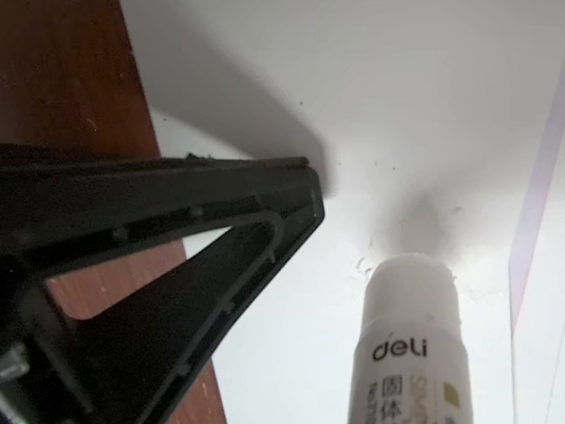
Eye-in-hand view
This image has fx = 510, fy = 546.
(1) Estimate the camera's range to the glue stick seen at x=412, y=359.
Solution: ~9.7 cm
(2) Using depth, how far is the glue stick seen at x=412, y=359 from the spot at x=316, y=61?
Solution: ~6.5 cm
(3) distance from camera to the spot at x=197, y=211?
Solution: ~11.2 cm
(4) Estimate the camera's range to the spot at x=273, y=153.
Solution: ~13.4 cm
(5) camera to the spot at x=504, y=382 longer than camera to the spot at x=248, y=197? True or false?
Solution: True
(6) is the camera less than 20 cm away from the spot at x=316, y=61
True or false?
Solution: True
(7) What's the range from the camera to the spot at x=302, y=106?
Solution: ~12.5 cm
